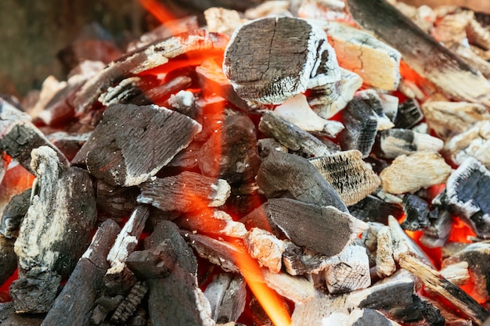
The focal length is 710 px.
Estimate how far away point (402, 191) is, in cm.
48.0
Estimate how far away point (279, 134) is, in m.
0.457
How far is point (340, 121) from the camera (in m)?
0.497
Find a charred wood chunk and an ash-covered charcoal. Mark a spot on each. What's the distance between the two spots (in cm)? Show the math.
Charred wood chunk: pixel (145, 62), depth: about 48.7 cm
Ash-covered charcoal: pixel (275, 59), depth: about 46.2 cm
Offset in the image plane: about 8.7 cm
Depth offset = 48.7 - 46.2 = 2.5 cm
Distance = sqrt(offset in the image plane^2 + depth offset^2) = sqrt(8.7^2 + 2.5^2) = 9.1 cm
